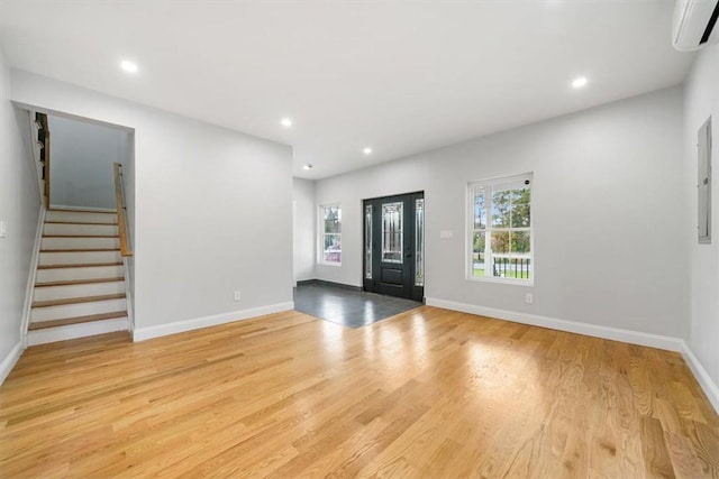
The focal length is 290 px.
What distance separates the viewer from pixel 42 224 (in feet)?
13.6

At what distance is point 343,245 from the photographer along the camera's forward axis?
6613 millimetres

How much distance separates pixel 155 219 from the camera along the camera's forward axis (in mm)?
3389

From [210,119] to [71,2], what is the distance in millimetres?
1811

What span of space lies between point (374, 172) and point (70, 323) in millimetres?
5051

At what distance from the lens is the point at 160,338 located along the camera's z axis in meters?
3.34

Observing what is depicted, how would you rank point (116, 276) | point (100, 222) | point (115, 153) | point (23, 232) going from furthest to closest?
point (115, 153) > point (100, 222) > point (116, 276) > point (23, 232)

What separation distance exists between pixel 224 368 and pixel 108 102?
120 inches

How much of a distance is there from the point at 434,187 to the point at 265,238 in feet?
9.51

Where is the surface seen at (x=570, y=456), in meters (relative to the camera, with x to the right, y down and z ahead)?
(1.12, 1.16, 1.54)

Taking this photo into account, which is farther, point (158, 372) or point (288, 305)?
point (288, 305)

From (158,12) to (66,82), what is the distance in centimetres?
176

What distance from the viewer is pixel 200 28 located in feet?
6.95

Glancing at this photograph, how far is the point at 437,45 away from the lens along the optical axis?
231 cm

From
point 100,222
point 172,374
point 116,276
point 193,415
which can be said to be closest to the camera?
point 193,415

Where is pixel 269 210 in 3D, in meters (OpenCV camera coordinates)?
(-1.39, -0.45, 4.44)

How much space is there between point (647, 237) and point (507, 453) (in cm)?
296

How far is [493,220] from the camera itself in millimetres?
4371

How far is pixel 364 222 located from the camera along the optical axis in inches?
247

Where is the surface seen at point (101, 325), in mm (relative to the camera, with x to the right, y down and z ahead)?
(-3058, 1026, 3422)

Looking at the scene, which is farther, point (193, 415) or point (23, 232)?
point (23, 232)

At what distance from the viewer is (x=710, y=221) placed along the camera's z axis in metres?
2.17

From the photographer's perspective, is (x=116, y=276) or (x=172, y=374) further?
(x=116, y=276)
